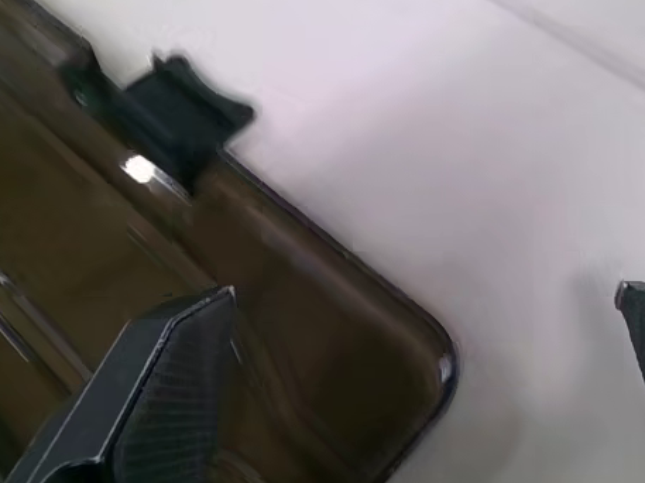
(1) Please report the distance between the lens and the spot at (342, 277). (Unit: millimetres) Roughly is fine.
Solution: 124 millimetres from the camera.
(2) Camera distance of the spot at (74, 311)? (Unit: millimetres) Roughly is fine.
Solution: Depth: 129 millimetres.
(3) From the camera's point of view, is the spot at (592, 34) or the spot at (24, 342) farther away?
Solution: It would be the spot at (592, 34).
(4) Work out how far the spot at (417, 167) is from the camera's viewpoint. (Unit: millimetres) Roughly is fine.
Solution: 141 millimetres or so.
